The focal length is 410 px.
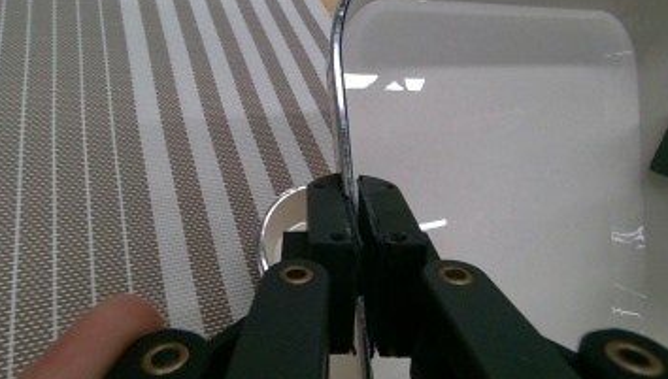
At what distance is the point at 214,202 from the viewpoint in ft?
0.607

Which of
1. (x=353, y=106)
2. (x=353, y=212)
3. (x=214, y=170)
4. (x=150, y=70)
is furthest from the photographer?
(x=150, y=70)

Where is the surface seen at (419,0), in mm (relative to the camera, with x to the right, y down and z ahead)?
(30, -67, 145)

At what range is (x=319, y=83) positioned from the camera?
0.262m

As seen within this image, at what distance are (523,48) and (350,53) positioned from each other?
7.6cm

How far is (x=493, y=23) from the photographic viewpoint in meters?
0.160

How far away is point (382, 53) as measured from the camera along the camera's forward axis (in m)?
0.138

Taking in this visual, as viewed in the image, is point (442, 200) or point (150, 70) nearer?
point (442, 200)

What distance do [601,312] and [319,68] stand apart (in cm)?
20.2

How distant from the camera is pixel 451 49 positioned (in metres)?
0.150

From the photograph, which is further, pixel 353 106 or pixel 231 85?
pixel 231 85

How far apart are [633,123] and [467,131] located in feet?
0.256

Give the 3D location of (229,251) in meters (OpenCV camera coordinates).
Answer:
(-0.045, 0.027, 0.173)

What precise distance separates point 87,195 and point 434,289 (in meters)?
0.160

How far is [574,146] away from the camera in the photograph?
165 millimetres

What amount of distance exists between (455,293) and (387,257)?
0.050 ft

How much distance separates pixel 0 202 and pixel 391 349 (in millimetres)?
165

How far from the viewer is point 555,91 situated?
164mm

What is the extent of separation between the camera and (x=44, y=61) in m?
0.207

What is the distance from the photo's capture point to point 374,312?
8.2cm

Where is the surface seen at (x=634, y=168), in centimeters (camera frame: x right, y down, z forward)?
(12.2, -0.8, 17.2)

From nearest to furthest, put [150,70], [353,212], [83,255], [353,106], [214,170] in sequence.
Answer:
[353,212] < [353,106] < [83,255] < [214,170] < [150,70]

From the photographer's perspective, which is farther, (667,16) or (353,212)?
(667,16)
